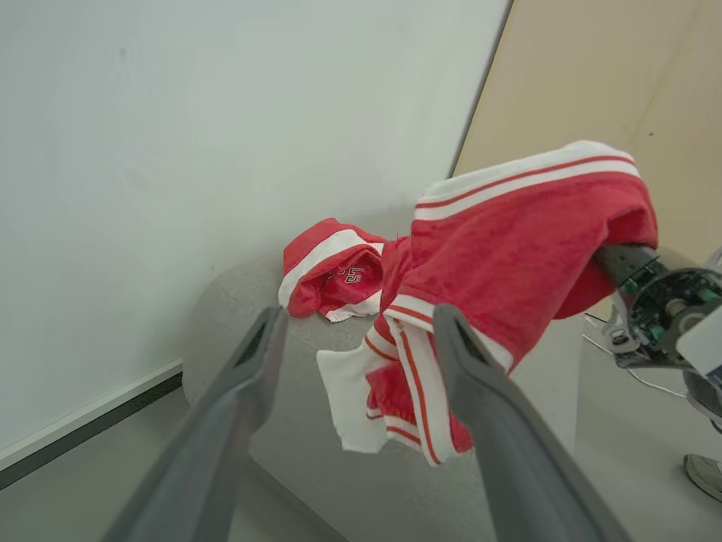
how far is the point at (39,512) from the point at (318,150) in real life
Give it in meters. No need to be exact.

about 0.81 m

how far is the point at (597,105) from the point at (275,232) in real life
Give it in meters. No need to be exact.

about 1.28 m

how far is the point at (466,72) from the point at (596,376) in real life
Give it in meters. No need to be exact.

about 1.15 m

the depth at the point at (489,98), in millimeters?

about 1515 mm

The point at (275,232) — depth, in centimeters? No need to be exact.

about 82 cm

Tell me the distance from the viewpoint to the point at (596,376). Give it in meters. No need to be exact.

about 1.18 m

